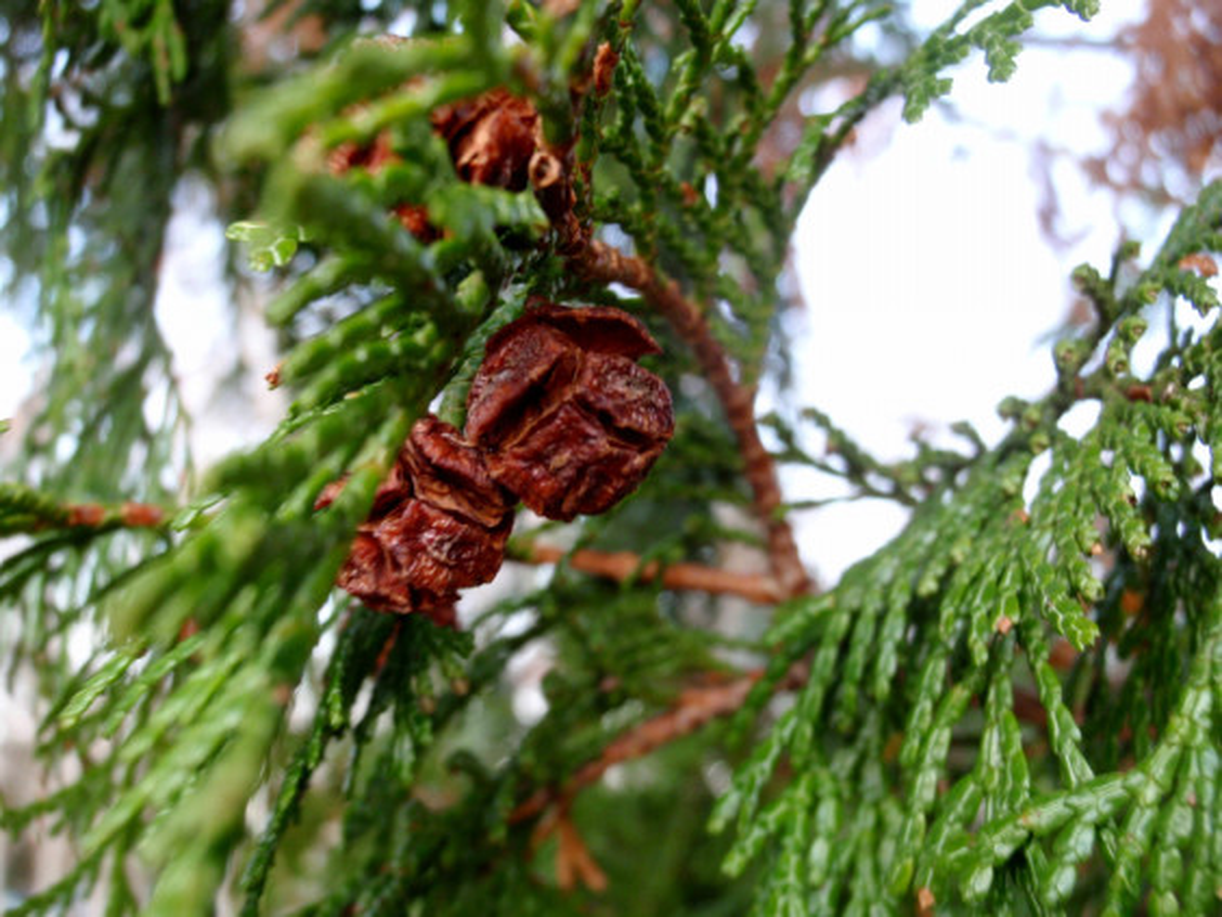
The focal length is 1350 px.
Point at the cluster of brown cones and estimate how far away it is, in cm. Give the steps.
Location: (512, 454)
Endpoints: (356, 597), (646, 332)
Apparent size = sqrt((646 - 356)^2 + (597 - 332)^2) = 393 px
True size ≈ 2.1 cm
Distance from the camera = focal length * true size / apparent size = 1350 * 2.1 / 393 = 7.2 cm
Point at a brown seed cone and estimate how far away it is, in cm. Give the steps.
Location: (568, 408)
Endpoints: (568, 519), (570, 308)
Apparent size = sqrt((570 - 568)^2 + (519 - 308)^2) = 211 px
True size ≈ 1.1 cm
Distance from the camera = focal length * true size / apparent size = 1350 * 1.1 / 211 = 7.0 cm
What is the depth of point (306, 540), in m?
0.056
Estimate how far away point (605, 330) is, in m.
0.074
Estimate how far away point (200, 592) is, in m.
0.053
